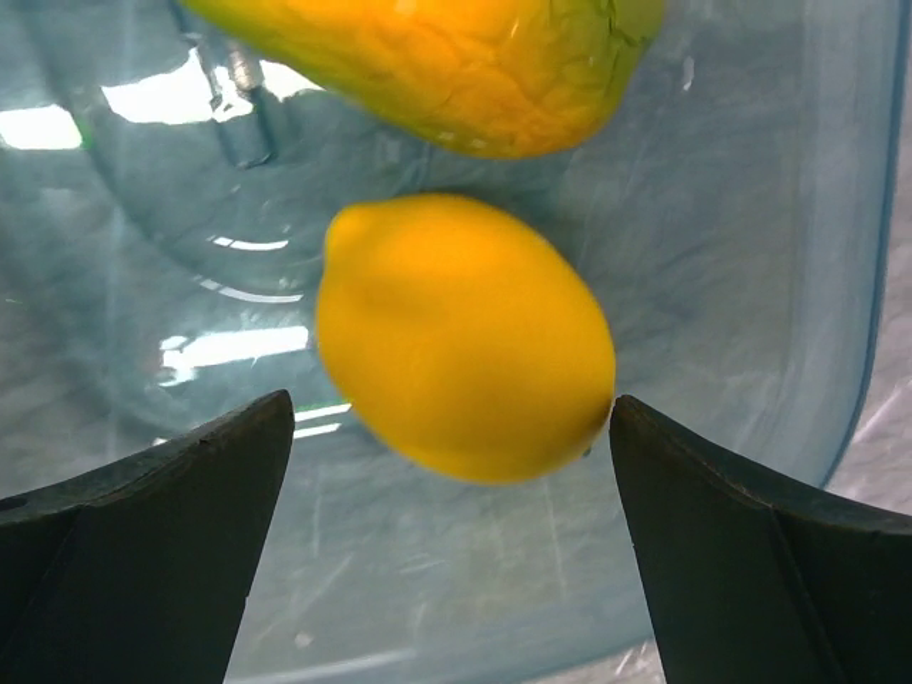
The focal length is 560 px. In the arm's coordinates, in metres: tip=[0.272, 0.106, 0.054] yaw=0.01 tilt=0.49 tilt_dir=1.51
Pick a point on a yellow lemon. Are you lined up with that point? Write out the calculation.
Yellow lemon: at (463, 338)
Spot straight below the gripper: (447, 408)
Error right in the picture ≈ 0.004 m
Error up in the picture ≈ 0.024 m
Picture right, in the arm's axes = (cos(yaw), sin(yaw)) = (cos(0.01), sin(0.01)) = (1.000, 0.010)
Picture up, in the arm's axes = (-sin(yaw), cos(yaw)) = (-0.010, 1.000)
Move = error right × picture right + error up × picture up = 0.004 × (1.000, 0.010) + 0.024 × (-0.010, 1.000) = (0.004, 0.024) m
Target = tip + move = (0.272, 0.106) + (0.004, 0.024) = (0.276, 0.130) m
Length of the move = √(0.004² + 0.024²) = 0.024 m
Lined up (within 0.02 m)? 0.024 ≥ 0.02, so no
